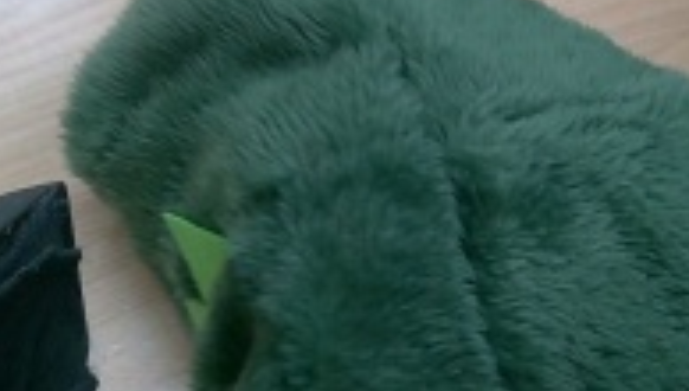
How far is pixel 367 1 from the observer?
0.125 meters

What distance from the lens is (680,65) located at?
0.234m

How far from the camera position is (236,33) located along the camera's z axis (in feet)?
0.433

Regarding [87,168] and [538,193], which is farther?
[87,168]

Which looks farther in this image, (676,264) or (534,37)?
(534,37)

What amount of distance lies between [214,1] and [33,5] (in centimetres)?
9.2

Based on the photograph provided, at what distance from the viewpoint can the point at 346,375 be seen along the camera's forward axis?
0.097 metres

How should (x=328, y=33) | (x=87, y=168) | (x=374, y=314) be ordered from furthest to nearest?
(x=87, y=168) → (x=328, y=33) → (x=374, y=314)

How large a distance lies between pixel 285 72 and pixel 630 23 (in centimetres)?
15.7

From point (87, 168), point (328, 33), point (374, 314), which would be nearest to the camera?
point (374, 314)

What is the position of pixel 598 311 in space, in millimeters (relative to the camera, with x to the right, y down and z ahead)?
(34, 15, 100)

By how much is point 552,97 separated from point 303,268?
4.6 cm

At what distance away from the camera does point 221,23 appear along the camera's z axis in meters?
0.133

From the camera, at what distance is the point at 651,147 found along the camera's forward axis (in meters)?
0.115

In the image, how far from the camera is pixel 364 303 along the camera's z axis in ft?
0.327

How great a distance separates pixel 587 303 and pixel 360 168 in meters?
0.036

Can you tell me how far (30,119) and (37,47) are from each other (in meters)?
0.023

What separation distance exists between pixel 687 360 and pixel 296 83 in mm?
70

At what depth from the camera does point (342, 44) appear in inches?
4.83

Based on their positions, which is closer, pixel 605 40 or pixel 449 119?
pixel 449 119

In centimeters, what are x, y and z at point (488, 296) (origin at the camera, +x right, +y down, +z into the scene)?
(1.9, 1.3, 9.8)

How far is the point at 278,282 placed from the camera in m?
0.106

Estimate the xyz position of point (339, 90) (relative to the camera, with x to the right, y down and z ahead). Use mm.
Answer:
(-1, -16, 116)
